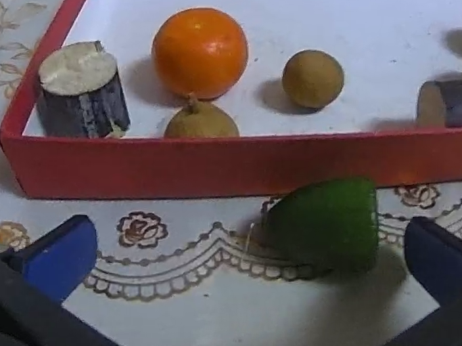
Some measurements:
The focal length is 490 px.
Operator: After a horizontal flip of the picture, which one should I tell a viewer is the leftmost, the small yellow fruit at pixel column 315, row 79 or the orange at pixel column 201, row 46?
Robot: The small yellow fruit.
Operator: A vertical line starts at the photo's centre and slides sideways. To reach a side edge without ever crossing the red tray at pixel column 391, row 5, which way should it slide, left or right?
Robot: Left.
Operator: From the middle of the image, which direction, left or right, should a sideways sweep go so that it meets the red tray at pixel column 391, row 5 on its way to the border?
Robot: Right.
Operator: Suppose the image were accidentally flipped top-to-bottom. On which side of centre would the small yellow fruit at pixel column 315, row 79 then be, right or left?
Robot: Right.
